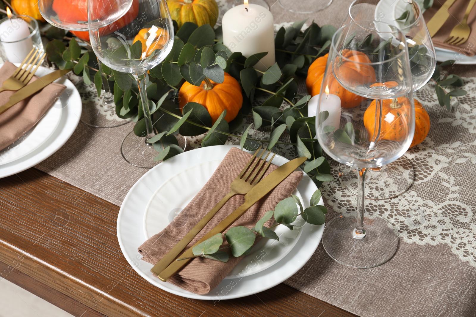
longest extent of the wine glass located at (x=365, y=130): 9.2in.
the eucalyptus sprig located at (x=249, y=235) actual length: 6.3in.
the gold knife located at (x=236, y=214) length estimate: 8.2in.
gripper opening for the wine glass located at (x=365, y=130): 3.6in.
